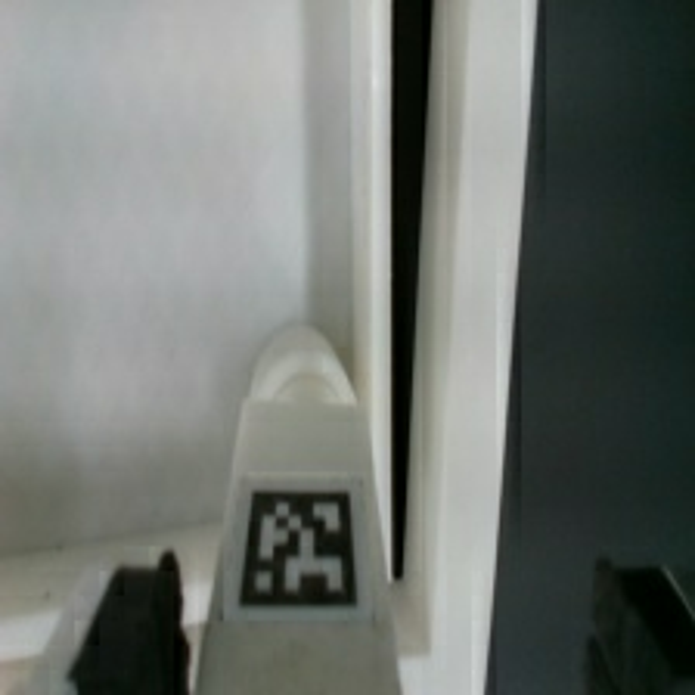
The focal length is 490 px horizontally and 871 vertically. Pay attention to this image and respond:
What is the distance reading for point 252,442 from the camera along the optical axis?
112 millimetres

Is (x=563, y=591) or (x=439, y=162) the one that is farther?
(x=563, y=591)

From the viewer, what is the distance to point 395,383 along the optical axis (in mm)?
174

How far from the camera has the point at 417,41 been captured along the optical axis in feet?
0.53

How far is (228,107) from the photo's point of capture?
0.15 meters

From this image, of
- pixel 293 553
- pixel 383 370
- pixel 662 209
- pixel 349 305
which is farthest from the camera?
pixel 662 209

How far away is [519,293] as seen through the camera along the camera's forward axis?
0.18m

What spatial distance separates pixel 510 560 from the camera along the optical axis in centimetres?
19.3

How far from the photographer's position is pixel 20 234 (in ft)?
0.48

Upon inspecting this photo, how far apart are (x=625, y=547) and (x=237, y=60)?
0.18 m

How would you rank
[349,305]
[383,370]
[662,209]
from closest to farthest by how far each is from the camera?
[383,370] → [349,305] → [662,209]

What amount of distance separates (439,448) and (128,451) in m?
0.10

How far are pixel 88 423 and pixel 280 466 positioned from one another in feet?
0.27

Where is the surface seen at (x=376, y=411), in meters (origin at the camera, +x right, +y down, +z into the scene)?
(0.007, 0.012, 0.148)

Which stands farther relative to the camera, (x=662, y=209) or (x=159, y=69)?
(x=662, y=209)

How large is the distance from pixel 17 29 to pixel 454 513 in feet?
0.50

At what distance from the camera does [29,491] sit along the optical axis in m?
0.15

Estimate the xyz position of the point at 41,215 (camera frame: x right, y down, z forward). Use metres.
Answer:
(-0.093, -0.021, 0.147)

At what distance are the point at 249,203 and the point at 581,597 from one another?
159mm

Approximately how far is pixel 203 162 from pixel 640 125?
158mm

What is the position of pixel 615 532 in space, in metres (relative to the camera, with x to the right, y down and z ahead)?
(0.108, 0.044, 0.202)

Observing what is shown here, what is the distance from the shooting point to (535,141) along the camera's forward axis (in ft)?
0.58

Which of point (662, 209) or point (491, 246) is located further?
point (662, 209)
